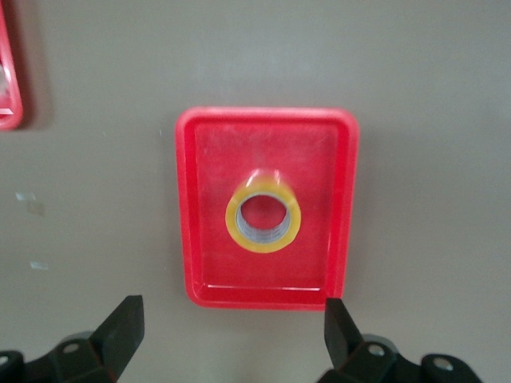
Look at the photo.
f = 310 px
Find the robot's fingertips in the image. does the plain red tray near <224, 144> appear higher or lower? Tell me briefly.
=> In the image, the plain red tray near <224, 144> appears higher than the robot's fingertips.
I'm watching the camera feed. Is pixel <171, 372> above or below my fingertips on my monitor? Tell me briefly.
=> Pixel <171, 372> appears below the fingertips in the shot.
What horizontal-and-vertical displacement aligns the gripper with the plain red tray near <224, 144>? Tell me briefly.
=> I'd say 3.7 centimeters to the left and 9.8 centimeters up.
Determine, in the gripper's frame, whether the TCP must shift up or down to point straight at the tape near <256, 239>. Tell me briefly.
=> It's down.
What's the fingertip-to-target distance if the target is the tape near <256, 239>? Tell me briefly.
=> About 31.8 centimeters.
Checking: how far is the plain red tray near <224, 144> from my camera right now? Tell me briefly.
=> 47.9 centimeters or so.
